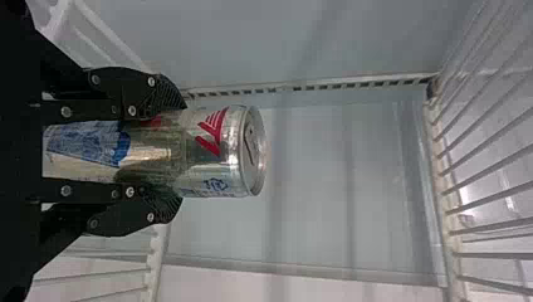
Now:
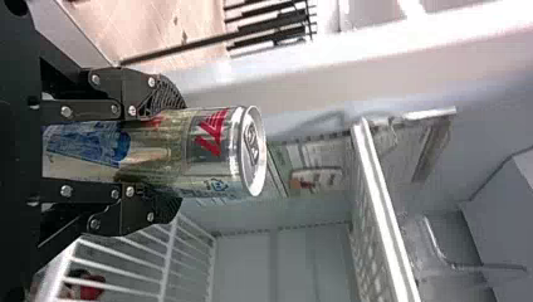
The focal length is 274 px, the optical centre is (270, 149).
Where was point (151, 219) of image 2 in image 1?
on the gripper
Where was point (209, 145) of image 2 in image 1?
moved
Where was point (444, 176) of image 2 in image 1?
out of view
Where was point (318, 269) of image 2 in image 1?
[356, 163]
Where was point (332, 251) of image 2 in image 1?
[383, 135]
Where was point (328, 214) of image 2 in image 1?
[400, 52]
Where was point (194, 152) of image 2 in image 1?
moved
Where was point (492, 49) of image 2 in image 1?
out of view
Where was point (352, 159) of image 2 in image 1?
out of view
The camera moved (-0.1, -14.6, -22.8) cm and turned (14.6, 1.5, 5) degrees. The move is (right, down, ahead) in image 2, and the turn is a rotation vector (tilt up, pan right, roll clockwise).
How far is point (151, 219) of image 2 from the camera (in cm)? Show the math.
Match in image 1: it moves with the camera, so can't triangulate
Estimated depth ≈ 14.9 cm
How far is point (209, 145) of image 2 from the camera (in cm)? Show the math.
Match in image 1: it moved, so can't triangulate
Estimated depth ≈ 14.5 cm
